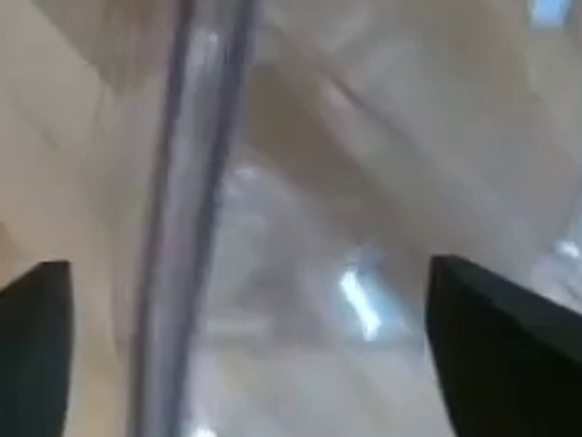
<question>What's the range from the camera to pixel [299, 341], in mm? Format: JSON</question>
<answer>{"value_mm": 248}</answer>
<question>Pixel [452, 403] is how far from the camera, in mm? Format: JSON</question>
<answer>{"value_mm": 101}</answer>
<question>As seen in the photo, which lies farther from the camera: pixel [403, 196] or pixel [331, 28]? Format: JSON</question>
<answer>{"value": "pixel [403, 196]"}</answer>
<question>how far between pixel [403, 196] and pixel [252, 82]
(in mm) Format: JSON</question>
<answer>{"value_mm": 59}</answer>
